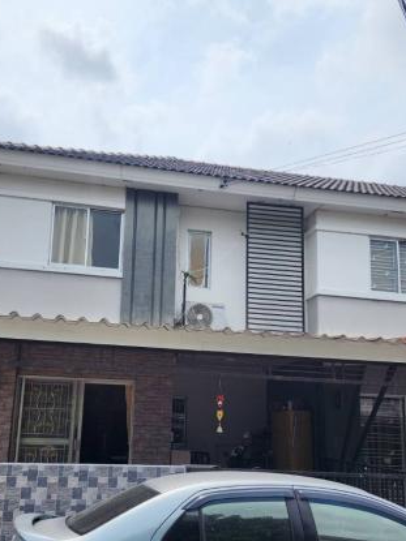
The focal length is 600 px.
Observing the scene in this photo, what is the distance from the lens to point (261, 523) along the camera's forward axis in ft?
12.0

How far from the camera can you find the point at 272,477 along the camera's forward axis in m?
3.97

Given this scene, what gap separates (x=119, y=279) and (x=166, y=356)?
62.2 inches

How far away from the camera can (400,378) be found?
426 inches

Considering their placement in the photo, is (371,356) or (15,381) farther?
(15,381)

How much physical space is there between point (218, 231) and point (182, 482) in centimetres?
750

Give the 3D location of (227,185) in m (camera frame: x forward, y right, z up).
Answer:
(10.36, 0.41, 1.42)

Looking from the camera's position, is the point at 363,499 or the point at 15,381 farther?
the point at 15,381

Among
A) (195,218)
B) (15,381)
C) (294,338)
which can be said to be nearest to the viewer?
(294,338)

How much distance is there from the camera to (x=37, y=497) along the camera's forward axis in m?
5.62

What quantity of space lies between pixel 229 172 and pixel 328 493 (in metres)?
8.54

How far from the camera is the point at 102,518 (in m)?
3.60

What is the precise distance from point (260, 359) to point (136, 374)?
2618 millimetres

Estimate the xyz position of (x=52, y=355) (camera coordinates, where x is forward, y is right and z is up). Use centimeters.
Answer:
(926, -234, -132)

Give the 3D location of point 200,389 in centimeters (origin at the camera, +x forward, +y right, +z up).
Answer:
(1139, -5, -228)

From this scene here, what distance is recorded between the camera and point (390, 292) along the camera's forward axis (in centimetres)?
1105

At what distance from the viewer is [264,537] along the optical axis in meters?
3.60

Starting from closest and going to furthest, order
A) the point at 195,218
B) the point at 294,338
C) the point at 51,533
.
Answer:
the point at 51,533 → the point at 294,338 → the point at 195,218

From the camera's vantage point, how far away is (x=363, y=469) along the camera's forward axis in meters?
9.86

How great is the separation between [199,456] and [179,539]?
7737 millimetres

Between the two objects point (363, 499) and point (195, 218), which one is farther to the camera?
point (195, 218)

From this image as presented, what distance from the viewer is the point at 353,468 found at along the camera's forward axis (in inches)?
384

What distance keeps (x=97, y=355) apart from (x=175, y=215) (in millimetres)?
2808
